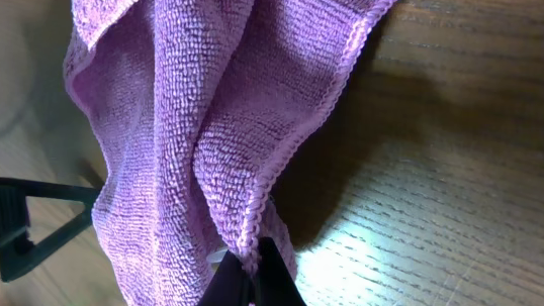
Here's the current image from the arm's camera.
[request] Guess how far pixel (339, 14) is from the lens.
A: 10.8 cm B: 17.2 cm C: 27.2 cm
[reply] A
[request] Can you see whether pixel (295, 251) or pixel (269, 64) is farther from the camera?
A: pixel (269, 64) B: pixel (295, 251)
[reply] B
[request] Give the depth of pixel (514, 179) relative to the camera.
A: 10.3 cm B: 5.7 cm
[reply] A
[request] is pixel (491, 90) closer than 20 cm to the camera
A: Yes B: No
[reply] A
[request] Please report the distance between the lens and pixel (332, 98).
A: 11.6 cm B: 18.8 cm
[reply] A
